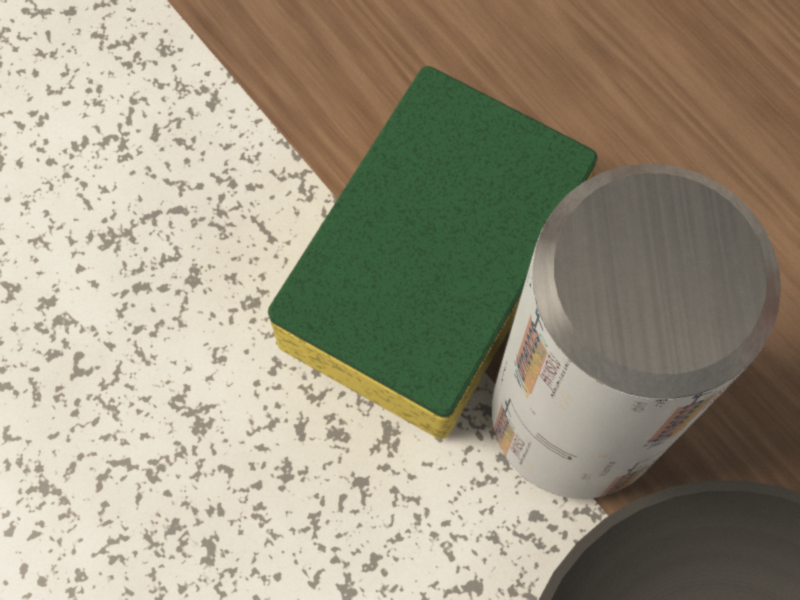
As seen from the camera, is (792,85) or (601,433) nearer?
(601,433)

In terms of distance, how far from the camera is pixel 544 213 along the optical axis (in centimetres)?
38.4

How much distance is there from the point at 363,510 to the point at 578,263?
14.6 centimetres

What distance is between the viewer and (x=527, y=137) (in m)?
0.391

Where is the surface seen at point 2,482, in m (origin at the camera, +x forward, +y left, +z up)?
(0.395, 0.121, -0.055)

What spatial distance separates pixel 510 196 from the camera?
385 millimetres

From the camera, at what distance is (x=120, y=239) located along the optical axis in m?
0.420

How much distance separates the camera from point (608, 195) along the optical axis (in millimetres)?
279

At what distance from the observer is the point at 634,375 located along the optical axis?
26.8cm

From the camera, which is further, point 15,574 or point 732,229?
point 15,574

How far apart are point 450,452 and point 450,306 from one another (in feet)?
0.166

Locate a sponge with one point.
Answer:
(428, 251)

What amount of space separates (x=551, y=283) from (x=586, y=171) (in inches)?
4.80

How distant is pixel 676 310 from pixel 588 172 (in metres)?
0.124

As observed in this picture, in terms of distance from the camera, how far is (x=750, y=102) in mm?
435

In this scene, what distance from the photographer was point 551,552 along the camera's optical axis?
38.9cm

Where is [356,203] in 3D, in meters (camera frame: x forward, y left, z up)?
(0.384, 0.013, 0.029)
